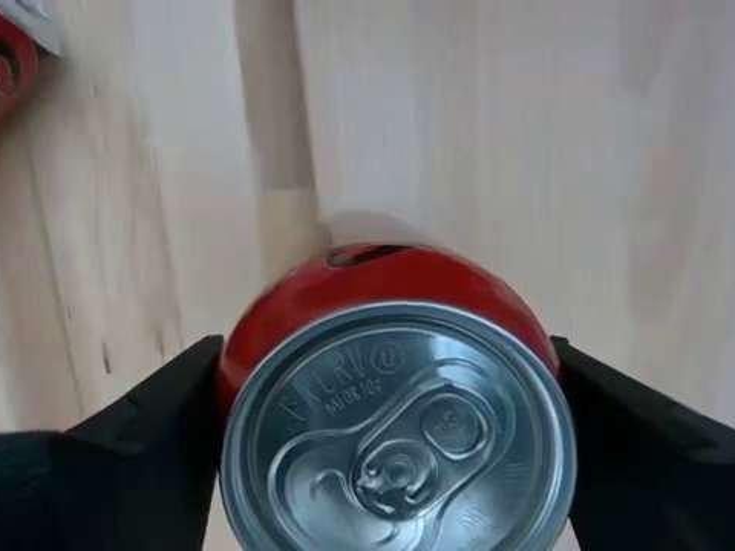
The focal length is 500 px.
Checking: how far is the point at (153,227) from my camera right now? 0.228 m
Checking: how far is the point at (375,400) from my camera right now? 0.076 m
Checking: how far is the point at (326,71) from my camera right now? 0.191 m
